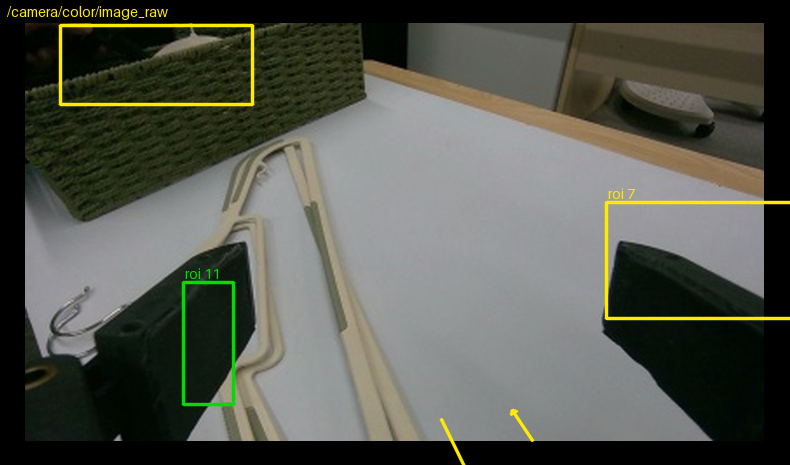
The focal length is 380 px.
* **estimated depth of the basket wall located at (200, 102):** 388 mm
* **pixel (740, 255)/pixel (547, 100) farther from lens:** Pixel (547, 100)
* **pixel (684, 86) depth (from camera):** 1171 mm
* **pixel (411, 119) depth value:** 485 mm
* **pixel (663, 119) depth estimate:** 1648 mm
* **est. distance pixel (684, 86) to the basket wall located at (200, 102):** 1397 mm
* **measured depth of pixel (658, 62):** 1187 mm
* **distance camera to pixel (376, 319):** 262 mm
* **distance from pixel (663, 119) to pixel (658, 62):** 580 mm
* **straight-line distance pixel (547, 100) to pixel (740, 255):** 1311 mm
